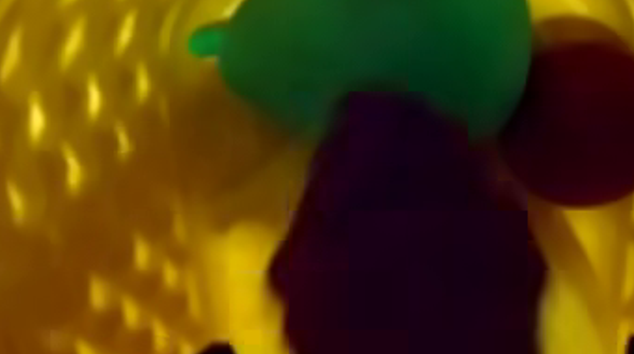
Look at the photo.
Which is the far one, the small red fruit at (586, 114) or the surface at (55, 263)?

the small red fruit at (586, 114)

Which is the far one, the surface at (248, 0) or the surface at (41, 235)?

the surface at (248, 0)

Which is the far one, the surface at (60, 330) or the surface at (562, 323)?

the surface at (562, 323)

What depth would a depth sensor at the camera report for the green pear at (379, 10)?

~16.1 centimetres

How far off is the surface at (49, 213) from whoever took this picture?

~15.1 centimetres

